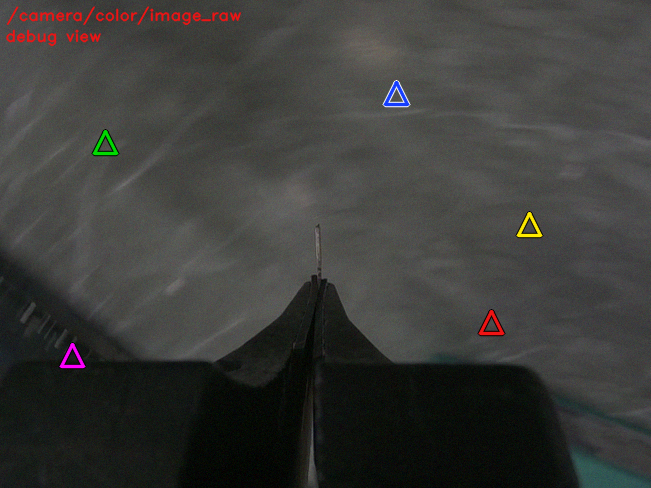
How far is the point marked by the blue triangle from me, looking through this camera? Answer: 22.0cm.
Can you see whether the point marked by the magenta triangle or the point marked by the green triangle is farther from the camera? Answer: Looks like the point marked by the magenta triangle.
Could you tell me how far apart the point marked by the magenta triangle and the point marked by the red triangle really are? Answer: Around 33.6cm, point to point.
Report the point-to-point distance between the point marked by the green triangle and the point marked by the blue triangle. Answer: That's roughly 20.5cm.
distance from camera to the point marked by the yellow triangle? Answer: Estimated at 21.7cm.
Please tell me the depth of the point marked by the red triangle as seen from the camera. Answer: Approximately 23.5cm.
